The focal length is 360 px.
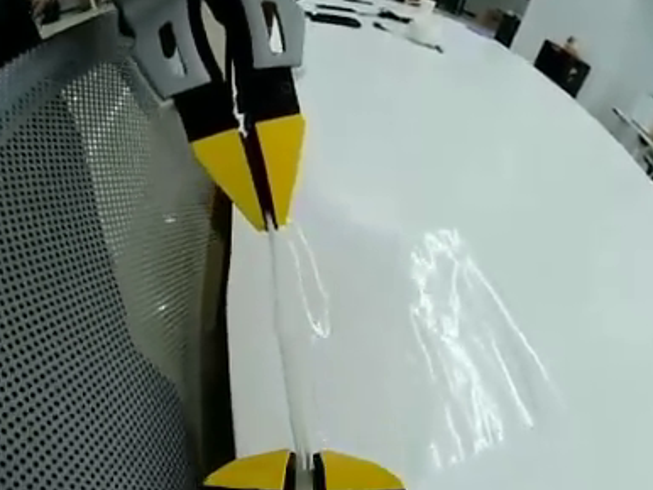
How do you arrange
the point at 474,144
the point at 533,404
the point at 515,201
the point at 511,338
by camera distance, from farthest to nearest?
the point at 474,144, the point at 515,201, the point at 511,338, the point at 533,404

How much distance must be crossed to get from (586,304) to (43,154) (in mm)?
455

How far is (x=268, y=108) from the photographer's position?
141mm

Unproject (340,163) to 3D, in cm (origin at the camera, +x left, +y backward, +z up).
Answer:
(-1.4, -33.4, 7.8)

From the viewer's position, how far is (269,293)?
223 mm

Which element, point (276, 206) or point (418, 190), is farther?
point (418, 190)

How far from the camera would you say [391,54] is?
2.116 feet

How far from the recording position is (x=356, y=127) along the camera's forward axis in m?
0.390

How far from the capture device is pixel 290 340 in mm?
204

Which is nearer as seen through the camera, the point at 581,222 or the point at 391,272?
the point at 391,272

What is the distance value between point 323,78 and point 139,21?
1.288ft

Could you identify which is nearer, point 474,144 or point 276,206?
point 276,206

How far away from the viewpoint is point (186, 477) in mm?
141

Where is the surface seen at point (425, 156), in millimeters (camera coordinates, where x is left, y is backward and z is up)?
(-111, -381, 100)

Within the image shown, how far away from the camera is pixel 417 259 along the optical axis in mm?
272

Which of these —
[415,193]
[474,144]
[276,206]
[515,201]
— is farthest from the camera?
[474,144]

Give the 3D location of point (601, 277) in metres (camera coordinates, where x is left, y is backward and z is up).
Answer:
(-0.325, -0.328, -0.029)

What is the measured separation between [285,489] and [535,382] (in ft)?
0.735

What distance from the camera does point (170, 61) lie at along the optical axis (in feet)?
0.406

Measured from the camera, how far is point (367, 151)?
0.359 m

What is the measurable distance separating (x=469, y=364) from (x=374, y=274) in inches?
3.63

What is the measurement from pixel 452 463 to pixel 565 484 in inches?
4.16

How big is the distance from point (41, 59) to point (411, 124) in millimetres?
402
